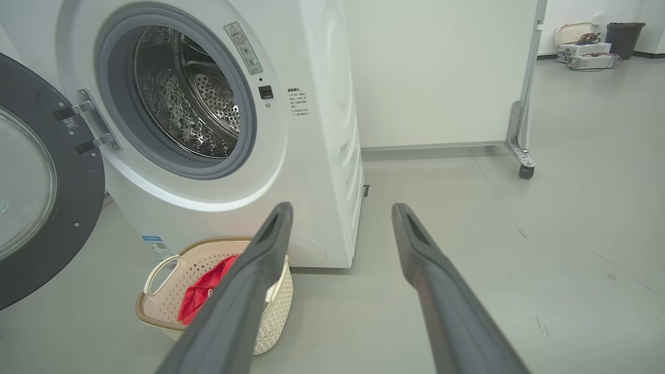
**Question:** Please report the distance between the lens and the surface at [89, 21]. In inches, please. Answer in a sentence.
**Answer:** The distance from the camera to the surface at [89, 21] is 16.2 in.

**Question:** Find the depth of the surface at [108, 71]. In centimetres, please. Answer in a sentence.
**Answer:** The depth of the surface at [108, 71] is 46.1 cm.

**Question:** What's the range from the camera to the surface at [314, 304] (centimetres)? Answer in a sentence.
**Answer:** The surface at [314, 304] has a depth from the camera of 60.2 cm.

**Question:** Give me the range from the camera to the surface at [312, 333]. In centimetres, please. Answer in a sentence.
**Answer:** Looking through the camera, the surface at [312, 333] is about 54.2 cm away.

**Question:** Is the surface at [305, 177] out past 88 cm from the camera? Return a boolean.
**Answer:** False

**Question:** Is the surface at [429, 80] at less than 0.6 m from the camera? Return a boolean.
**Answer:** False

